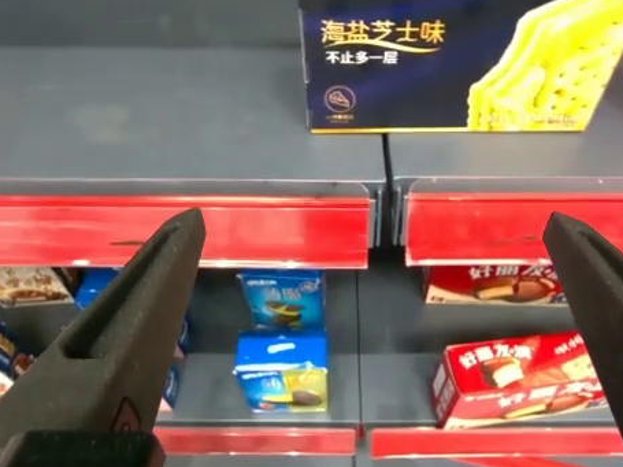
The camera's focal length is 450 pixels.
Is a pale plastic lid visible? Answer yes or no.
No.
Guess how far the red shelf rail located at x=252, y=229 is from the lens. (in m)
0.242 m.
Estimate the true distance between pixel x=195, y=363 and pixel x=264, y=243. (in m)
0.402 m.
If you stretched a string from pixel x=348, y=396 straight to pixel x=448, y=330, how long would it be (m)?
0.162 m.
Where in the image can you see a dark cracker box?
x=471, y=60
